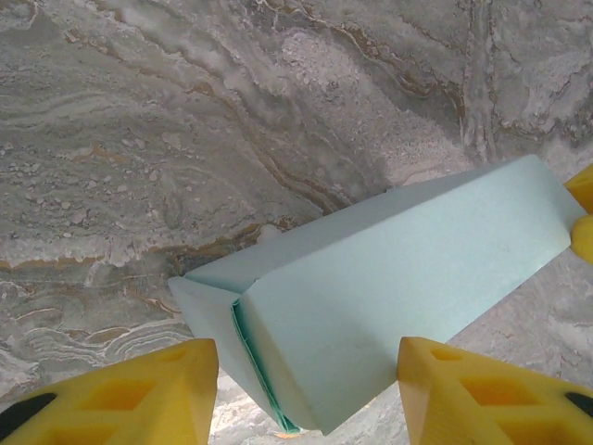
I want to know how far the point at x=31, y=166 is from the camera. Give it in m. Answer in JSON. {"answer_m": 0.157}
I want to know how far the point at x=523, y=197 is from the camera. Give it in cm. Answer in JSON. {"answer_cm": 14.7}
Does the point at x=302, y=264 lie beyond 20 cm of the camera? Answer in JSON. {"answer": false}
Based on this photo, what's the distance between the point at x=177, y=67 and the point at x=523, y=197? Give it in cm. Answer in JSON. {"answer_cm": 17.6}
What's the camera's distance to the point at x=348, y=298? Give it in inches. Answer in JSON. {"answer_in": 4.0}
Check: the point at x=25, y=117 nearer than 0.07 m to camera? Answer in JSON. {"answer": false}
